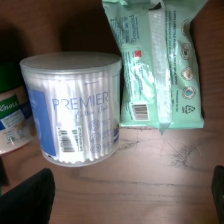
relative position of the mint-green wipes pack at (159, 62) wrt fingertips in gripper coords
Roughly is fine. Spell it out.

right: two centimetres, up: four centimetres, forward: nine centimetres

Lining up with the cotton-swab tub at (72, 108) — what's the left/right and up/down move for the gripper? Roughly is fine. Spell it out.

left: four centimetres, up: one centimetre

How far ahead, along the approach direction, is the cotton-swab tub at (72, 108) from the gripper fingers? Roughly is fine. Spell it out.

six centimetres

